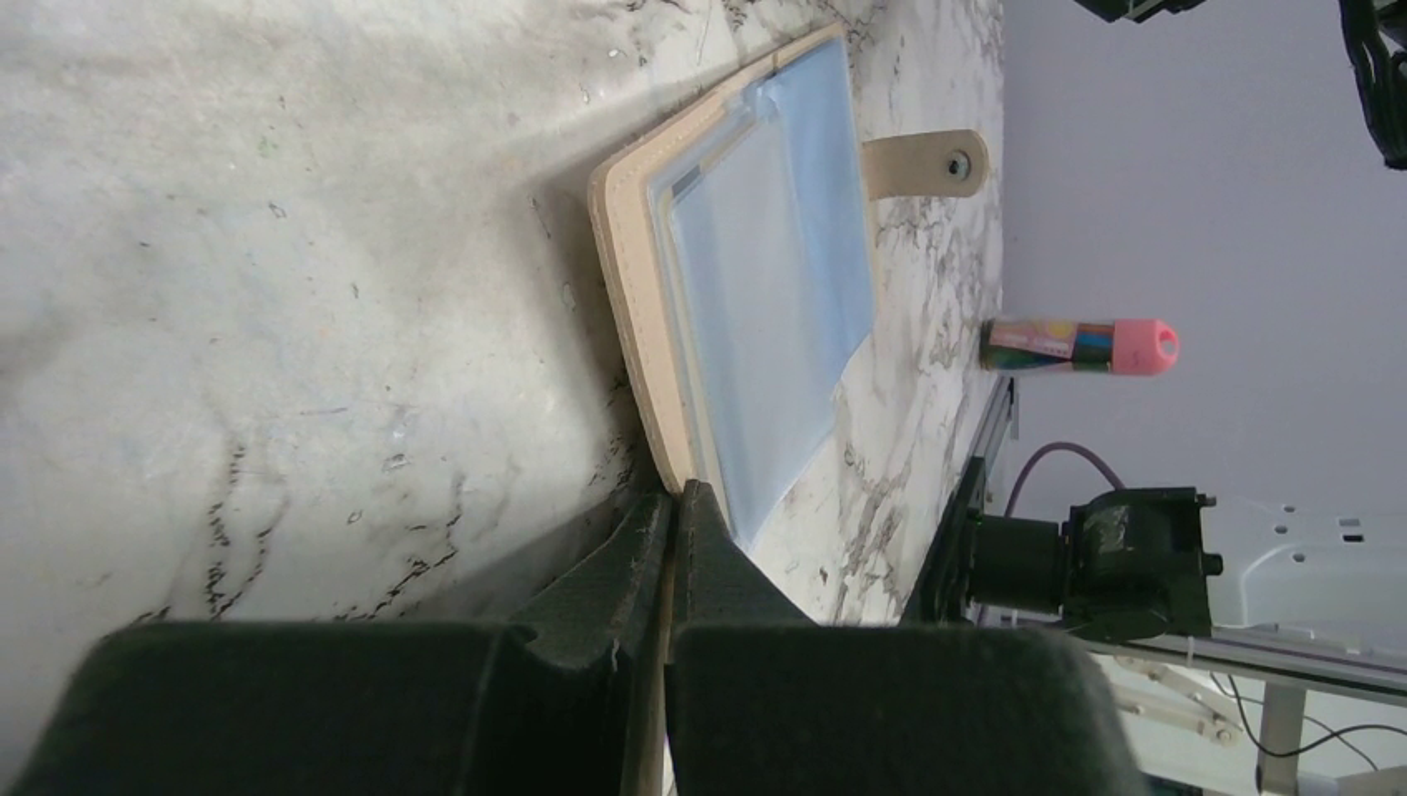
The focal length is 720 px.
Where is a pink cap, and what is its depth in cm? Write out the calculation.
Pixel: (1145, 339)
Opposite edges: (1113, 345), (1177, 349)
Size in the image = sqrt((1177 - 1113)^2 + (349 - 345)^2) = 64 px
Actual size ≈ 5.0 cm
Depth = focal length * actual size / size in the image = 720 * 5.0 / 64 = 56.2 cm
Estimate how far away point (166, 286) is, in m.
0.070
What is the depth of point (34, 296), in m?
0.061
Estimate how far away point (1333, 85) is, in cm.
54.7
